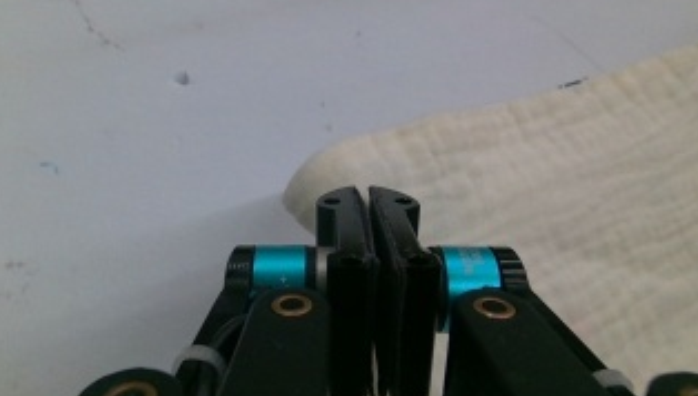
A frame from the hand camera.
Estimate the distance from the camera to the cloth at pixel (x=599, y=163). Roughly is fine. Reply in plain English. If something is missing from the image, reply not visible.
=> I'd say 20 cm.
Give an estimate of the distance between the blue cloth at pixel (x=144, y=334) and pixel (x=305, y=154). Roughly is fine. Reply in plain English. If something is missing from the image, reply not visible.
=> not visible
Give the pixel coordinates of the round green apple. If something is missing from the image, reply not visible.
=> not visible
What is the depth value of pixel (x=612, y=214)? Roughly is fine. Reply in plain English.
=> The camera is 18 cm from pixel (x=612, y=214).
